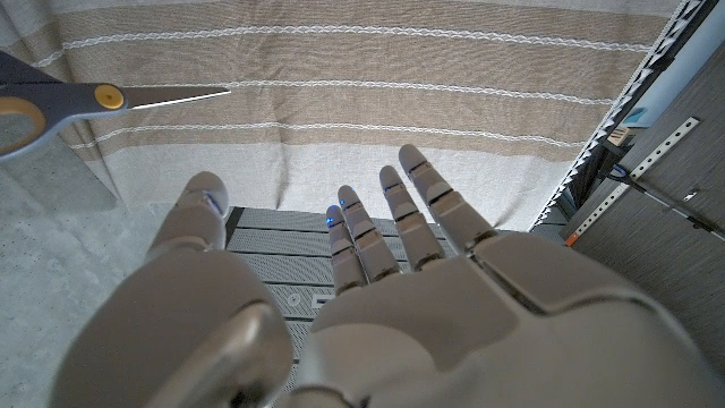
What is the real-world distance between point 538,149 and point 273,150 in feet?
2.61

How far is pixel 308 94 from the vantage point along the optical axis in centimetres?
67.1

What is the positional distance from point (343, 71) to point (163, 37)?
435 millimetres

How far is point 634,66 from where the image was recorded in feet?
1.93

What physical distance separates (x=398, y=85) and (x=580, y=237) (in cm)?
185.6

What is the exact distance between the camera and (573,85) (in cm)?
62.4

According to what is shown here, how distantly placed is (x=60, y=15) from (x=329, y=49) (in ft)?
2.04

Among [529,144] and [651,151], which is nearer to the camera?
[529,144]

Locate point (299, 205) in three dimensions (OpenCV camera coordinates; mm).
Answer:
(-213, -15, 940)

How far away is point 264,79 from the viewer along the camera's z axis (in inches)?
25.81

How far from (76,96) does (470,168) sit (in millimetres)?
834

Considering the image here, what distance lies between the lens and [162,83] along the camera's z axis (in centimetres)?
67.5

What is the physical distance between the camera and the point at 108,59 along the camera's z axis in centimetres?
64.4

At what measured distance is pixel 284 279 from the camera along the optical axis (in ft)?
5.23

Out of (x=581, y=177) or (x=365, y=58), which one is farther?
(x=581, y=177)

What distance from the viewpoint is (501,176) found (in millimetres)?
811

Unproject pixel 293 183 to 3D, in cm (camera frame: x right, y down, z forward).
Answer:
(-21.6, -8.6, 86.7)

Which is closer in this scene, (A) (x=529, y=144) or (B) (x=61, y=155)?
(A) (x=529, y=144)

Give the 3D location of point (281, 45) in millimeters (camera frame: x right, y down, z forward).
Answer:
(-180, -359, 602)

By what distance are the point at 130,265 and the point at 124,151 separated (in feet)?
1.67

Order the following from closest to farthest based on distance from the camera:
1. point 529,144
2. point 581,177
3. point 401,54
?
point 401,54, point 529,144, point 581,177

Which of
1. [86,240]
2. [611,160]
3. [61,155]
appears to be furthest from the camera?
[611,160]

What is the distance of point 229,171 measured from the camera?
0.86m
